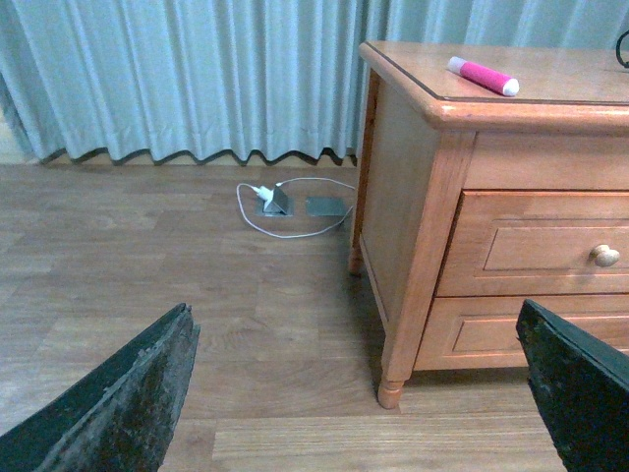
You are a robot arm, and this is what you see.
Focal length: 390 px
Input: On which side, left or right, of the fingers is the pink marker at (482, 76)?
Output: right
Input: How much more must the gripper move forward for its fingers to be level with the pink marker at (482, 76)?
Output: about 351 mm
